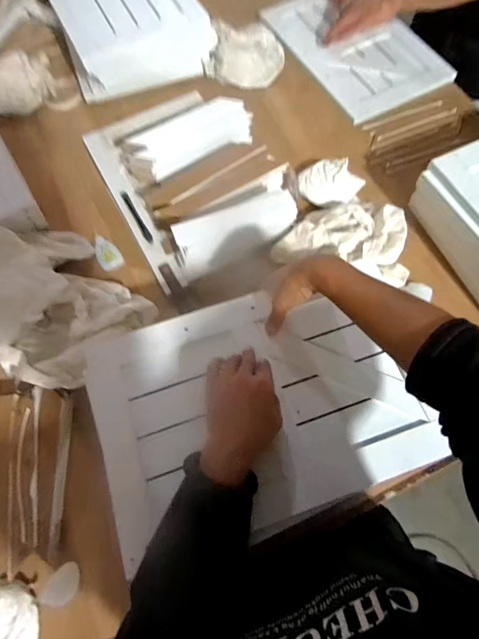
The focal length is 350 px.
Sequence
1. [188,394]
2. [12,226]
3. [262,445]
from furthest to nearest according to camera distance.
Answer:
1. [12,226]
2. [188,394]
3. [262,445]

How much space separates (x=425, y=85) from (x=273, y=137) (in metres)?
0.36

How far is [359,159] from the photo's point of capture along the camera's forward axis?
729 mm

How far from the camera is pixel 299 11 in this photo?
85.5 cm

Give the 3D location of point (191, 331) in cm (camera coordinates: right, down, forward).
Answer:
(-6.4, 1.6, 47.3)

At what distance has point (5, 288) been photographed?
0.55 m

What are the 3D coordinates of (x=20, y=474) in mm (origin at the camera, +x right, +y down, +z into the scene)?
(-299, 212, 477)

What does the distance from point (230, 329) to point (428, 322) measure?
9.81 inches

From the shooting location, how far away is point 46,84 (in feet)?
2.62

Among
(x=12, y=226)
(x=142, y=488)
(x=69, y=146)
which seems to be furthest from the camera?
(x=69, y=146)

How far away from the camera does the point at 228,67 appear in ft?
2.54

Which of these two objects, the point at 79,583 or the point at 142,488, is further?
the point at 79,583

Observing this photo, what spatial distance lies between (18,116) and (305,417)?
34.58 inches

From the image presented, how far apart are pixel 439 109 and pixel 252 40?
44.7cm

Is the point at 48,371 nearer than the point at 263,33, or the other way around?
the point at 48,371

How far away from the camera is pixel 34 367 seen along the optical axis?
20.59 inches

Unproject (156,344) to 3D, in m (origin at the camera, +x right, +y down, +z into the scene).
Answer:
(-0.109, 0.033, 0.463)

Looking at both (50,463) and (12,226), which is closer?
(50,463)

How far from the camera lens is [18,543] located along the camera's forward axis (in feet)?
1.49

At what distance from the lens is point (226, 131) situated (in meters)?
0.68

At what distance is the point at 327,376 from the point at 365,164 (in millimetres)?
502

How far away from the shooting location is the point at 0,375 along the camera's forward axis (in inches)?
22.33

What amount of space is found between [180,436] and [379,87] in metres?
0.84
